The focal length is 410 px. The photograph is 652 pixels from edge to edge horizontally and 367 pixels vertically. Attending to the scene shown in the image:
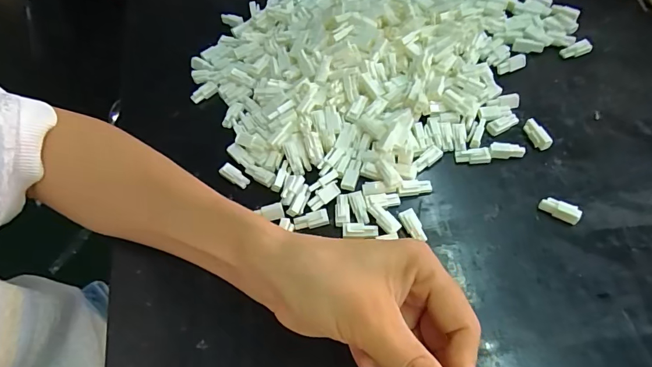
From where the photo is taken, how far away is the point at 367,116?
32.5cm

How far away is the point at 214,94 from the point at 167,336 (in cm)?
21.1

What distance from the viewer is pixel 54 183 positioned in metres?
0.279

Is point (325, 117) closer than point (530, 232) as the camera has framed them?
No

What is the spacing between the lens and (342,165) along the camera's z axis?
310mm

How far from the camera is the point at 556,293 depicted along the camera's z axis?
0.259 meters

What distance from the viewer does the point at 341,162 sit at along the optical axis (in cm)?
31.0

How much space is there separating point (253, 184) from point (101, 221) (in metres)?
0.108

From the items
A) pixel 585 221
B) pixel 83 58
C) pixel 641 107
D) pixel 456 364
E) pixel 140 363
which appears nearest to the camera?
pixel 456 364

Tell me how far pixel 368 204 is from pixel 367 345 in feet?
0.400

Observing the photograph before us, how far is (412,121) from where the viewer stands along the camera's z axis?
320 mm

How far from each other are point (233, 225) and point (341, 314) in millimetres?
81

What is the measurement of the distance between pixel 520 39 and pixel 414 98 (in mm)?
132

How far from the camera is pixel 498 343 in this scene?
24.5cm

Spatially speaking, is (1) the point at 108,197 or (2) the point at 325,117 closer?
(1) the point at 108,197

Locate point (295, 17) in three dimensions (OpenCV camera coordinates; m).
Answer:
(-0.030, -0.161, 0.395)

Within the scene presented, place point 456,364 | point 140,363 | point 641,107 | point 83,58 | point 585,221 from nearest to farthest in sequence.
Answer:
1. point 456,364
2. point 140,363
3. point 585,221
4. point 641,107
5. point 83,58

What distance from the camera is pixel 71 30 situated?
3.733 ft

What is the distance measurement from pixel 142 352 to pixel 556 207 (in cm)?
29.0

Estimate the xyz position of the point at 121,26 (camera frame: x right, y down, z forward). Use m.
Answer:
(-0.535, -0.411, 1.067)

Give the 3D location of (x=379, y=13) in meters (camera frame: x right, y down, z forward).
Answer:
(0.050, -0.159, 0.381)

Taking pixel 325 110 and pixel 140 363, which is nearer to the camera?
pixel 140 363

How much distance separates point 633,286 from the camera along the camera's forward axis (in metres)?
0.257
